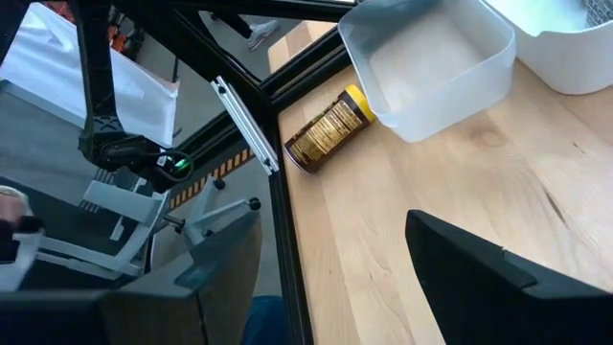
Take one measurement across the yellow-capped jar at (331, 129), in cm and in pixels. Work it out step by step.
Physical size ≈ 4.5 cm
Edges: (318, 115), (344, 144)
Apparent size = √((344 - 318)² + (144 - 115)²) = 39 px
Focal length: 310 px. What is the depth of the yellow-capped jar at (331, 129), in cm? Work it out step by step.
Distance from the camera = focal length × physical size / apparent size = 310 × 4.5 / 39 = 35.8 cm
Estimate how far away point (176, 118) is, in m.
2.785
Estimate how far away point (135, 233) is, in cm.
127.7
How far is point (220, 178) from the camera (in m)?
1.859
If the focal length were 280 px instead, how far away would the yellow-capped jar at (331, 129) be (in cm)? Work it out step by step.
Distance from the camera = focal length × physical size / apparent size = 280 × 4.5 / 39 = 32.3 cm
